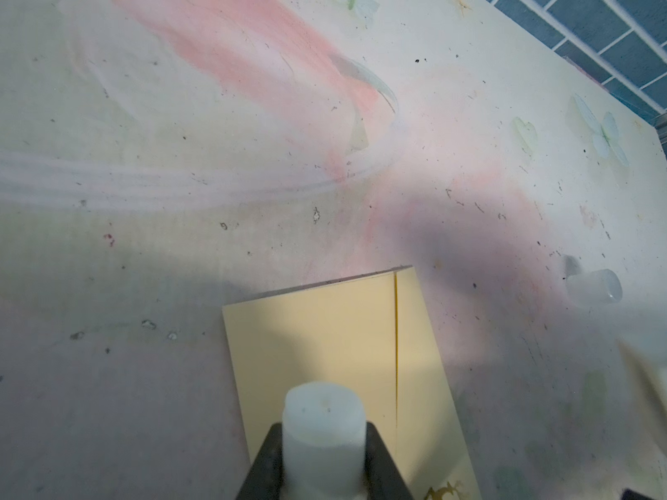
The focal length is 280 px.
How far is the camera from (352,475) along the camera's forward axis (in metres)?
0.066

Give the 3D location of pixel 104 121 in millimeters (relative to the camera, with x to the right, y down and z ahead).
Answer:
(-97, -50, 118)

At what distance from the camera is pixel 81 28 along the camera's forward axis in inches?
4.97

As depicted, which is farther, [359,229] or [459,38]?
[459,38]

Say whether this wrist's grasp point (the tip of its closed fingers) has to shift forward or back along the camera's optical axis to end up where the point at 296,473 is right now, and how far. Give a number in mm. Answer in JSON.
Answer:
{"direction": "back", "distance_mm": 24}

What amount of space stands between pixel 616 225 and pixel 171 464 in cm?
44.8

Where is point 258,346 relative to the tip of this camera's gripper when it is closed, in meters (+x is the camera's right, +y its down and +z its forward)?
(-0.027, -0.019, 0.027)

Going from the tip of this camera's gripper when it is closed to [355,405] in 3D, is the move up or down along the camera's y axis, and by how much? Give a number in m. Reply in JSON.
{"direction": "up", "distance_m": 0.019}

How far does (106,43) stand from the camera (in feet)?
0.424

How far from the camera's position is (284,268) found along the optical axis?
13.4cm

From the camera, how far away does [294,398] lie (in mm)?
73

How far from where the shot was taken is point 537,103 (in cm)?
32.1

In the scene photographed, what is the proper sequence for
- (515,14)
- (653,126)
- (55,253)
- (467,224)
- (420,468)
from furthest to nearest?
(653,126) > (515,14) > (467,224) > (420,468) > (55,253)

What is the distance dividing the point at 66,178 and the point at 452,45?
12.00 inches

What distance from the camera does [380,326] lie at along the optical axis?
147 mm

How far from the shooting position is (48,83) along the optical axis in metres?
0.113

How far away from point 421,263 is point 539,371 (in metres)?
0.116

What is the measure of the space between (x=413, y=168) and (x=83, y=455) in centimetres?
21.1

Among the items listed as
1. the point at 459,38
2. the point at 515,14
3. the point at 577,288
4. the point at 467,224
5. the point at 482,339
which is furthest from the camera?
the point at 515,14

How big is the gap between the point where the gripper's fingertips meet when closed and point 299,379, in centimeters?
3.3

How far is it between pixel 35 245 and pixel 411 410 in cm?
17.2

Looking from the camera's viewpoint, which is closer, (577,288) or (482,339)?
(482,339)

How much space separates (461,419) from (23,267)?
20.7 cm

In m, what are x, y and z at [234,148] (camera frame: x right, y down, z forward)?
(-0.050, -0.046, 0.142)

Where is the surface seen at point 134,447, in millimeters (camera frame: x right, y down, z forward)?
(-69, 64, 88)

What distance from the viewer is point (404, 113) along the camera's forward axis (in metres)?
0.213

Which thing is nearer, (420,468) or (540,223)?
(420,468)
